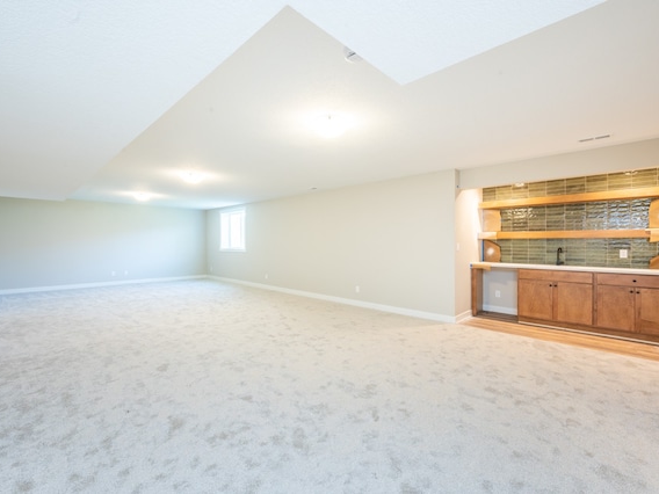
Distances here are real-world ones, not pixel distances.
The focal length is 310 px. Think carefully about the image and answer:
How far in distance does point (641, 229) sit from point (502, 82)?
371 centimetres

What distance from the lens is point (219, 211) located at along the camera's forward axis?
9.67 m

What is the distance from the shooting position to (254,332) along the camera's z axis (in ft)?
13.9

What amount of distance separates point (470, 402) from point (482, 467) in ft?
2.36

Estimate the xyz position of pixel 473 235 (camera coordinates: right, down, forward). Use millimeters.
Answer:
(2451, -185, 5360)

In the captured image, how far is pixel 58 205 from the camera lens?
786 centimetres

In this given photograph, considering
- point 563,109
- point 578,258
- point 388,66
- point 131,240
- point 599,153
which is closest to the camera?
point 388,66

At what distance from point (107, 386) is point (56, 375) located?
0.67 meters

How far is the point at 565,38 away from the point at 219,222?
9283 mm

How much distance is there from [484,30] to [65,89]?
86.3 inches

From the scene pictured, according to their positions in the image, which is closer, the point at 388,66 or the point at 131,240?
the point at 388,66

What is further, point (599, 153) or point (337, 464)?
point (599, 153)

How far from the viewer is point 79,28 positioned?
124 centimetres

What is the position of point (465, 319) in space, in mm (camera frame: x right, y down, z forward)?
(2121, 1130, 4914)

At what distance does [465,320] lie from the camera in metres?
4.86

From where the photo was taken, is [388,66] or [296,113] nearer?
[388,66]

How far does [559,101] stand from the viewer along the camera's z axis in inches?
97.2

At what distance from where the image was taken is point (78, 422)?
213cm

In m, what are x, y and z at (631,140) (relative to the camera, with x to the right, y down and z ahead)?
(3.31, -1.16, 3.48)

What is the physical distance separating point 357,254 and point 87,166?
422cm

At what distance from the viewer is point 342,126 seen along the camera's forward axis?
2.98 meters

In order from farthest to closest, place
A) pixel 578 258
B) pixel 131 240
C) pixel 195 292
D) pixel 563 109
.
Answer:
pixel 131 240 > pixel 195 292 > pixel 578 258 > pixel 563 109

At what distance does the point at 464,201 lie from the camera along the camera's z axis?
503 centimetres
